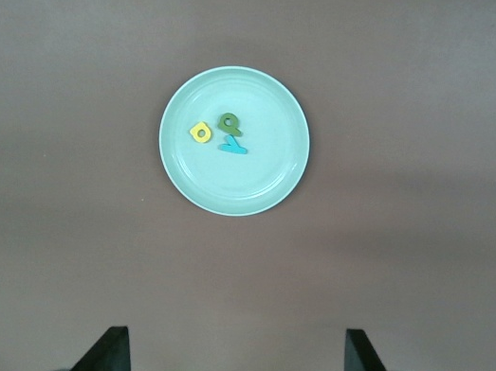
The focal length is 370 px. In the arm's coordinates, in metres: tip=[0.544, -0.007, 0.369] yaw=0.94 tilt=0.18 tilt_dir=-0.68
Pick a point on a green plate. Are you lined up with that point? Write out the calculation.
Green plate: pixel (277, 179)
Going straight down, the gripper lands at: (256, 170)
Error right in the image ≈ 0.030 m
Error up in the image ≈ -0.012 m
Image right, in the arm's axes = (cos(yaw), sin(yaw)) = (cos(0.94), sin(0.94)) = (0.590, 0.808)
Image up, in the arm's axes = (-sin(yaw), cos(yaw)) = (-0.808, 0.590)
Move = error right × image right + error up × image up = 0.030 × (0.590, 0.808) + (-0.012) × (-0.808, 0.590) = (0.027, 0.017) m
Goal = tip + move = (0.544, -0.007) + (0.027, 0.017) = (0.571, 0.010) m
Distance to move = √(0.027² + 0.017²) = 0.032 m
Lined up (within 0.02 m)? 0.032 ≥ 0.02, so no
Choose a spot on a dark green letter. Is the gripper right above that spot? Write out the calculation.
Dark green letter: pixel (229, 121)
Going straight down, the gripper lands at: (256, 170)
Error right in the image ≈ -0.035 m
Error up in the image ≈ 0.068 m
Image right, in the arm's axes = (cos(yaw), sin(yaw)) = (cos(0.94), sin(0.94)) = (0.590, 0.808)
Image up, in the arm's axes = (-sin(yaw), cos(yaw)) = (-0.808, 0.590)
Move = error right × image right + error up × image up = -0.035 × (0.590, 0.808) + 0.068 × (-0.808, 0.590) = (-0.076, 0.012) m
Goal = tip + move = (0.544, -0.007) + (-0.076, 0.012) = (0.468, 0.005) m
Distance to move = √((-0.076)² + 0.012²) = 0.077 m
Lined up (within 0.02 m)? 0.077 ≥ 0.02, so no
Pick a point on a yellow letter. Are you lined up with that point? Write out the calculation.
Yellow letter: pixel (200, 132)
Going straight down, the gripper lands at: (256, 170)
Error right in the image ≈ -0.075 m
Error up in the image ≈ 0.053 m
Image right, in the arm's axes = (cos(yaw), sin(yaw)) = (cos(0.94), sin(0.94)) = (0.590, 0.808)
Image up, in the arm's axes = (-sin(yaw), cos(yaw)) = (-0.808, 0.590)
Move = error right × image right + error up × image up = -0.075 × (0.590, 0.808) + 0.053 × (-0.808, 0.590) = (-0.087, -0.029) m
Goal = tip + move = (0.544, -0.007) + (-0.087, -0.029) = (0.457, -0.036) m
Distance to move = √((-0.087)² + (-0.029)²) = 0.092 m
Lined up (within 0.02 m)? 0.092 ≥ 0.02, so no
